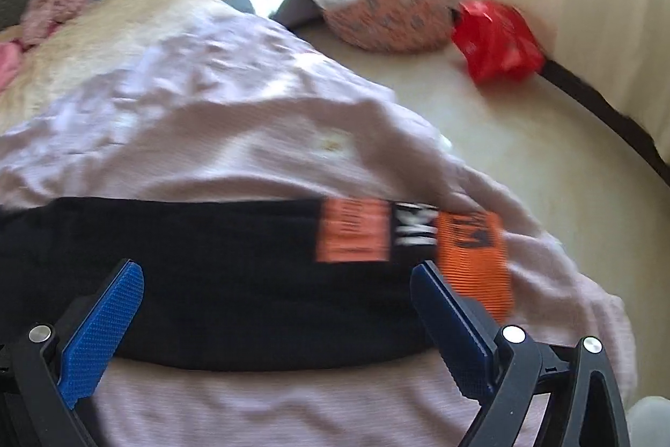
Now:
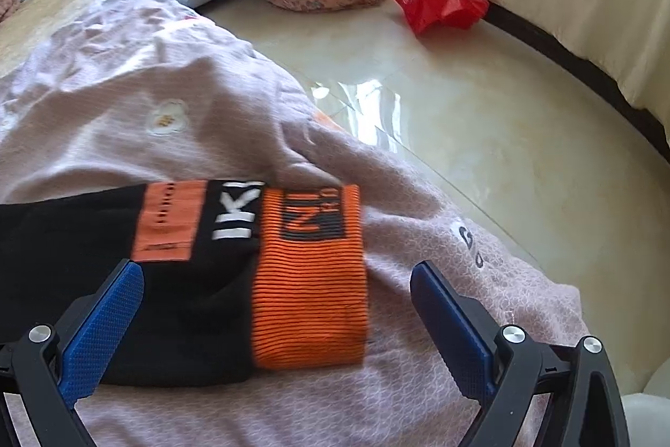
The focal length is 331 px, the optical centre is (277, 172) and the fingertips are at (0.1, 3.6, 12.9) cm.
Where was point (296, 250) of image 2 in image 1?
[463, 256]
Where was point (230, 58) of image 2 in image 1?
[390, 103]
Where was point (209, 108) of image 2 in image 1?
[379, 142]
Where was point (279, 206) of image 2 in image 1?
[447, 223]
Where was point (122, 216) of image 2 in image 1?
[303, 223]
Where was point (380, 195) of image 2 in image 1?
[507, 221]
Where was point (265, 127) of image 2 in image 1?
[433, 163]
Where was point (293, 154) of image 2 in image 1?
[451, 186]
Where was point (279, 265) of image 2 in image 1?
[452, 266]
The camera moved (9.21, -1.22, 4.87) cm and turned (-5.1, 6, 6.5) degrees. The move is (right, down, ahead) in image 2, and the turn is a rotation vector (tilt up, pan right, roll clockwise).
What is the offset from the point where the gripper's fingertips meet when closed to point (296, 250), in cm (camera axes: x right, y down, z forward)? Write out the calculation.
Match in image 1: (463, 256)
Lens distortion: too large to triangulate
Depth ≈ 14.3 cm
Right of the camera = (x − centre x) × depth ÷ focal length = (296 − 277) × 14.3 ÷ 331 = 0.8 cm
Down from the camera = (y − centre y) × depth ÷ focal length = (250 − 172) × 14.3 ÷ 331 = 3.4 cm
From the fingertips = (right, down, depth) − fingertips = (0.8, 3.4, 14.3) − (0.1, 3.6, 12.9) = (0.7, -0.2, 1.4) cm
Between the fingers? maybe
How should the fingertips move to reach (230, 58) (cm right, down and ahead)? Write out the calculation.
Match in image 1: (390, 103)
Lens distortion: too large to triangulate
Depth ≈ 21.4 cm
Right of the camera ≈ -3.2 cm
Down from the camera ≈ -7.7 cm
From the fingertips = (right, down, depth) − fingertips = (-3.2, -7.7, 21.4) − (0.1, 3.6, 12.9) = (-3.3, -11.3, 8.5) cm
Between the fingers? no
